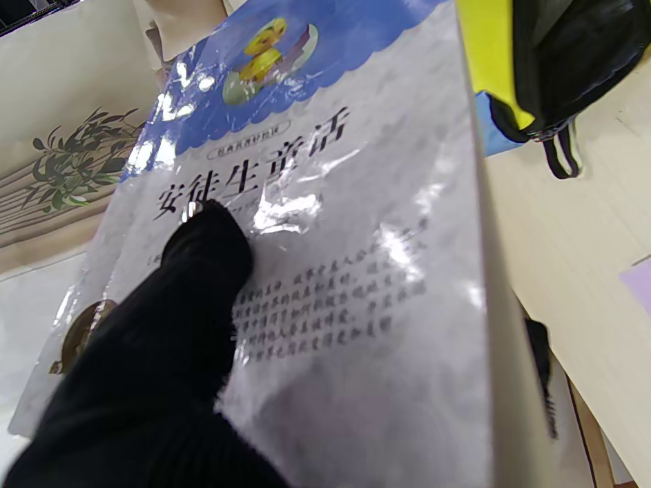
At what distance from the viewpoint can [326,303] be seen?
3.55 inches

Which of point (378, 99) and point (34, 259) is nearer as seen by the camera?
point (378, 99)

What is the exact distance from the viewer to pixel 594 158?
331 millimetres

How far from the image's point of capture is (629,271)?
34.3cm

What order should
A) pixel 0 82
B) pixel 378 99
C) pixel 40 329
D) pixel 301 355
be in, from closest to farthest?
pixel 301 355
pixel 378 99
pixel 40 329
pixel 0 82

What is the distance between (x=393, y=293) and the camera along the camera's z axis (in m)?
0.084

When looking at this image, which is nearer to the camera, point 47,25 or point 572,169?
point 572,169

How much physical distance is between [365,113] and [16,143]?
3.423 feet

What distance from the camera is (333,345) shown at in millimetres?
84

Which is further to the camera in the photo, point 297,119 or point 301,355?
point 297,119

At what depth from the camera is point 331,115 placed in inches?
5.03

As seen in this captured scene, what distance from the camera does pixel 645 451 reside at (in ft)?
1.362

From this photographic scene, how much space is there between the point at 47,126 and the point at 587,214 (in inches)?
41.05

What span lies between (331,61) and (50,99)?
3.385 feet

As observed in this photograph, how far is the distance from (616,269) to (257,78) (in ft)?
1.162

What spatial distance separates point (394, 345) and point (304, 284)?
28mm

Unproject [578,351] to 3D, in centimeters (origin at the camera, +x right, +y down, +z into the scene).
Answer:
(29.0, 12.5, 46.4)

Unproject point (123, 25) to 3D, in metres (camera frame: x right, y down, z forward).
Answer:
(-0.521, -0.564, 0.931)

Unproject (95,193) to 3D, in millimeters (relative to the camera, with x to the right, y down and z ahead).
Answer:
(-477, -105, 736)

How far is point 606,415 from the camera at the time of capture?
18.04 inches

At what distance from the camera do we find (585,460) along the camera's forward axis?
1.679 feet

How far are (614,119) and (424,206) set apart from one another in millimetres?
293

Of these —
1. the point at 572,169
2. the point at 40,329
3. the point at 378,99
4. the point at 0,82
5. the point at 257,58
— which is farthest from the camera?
the point at 0,82
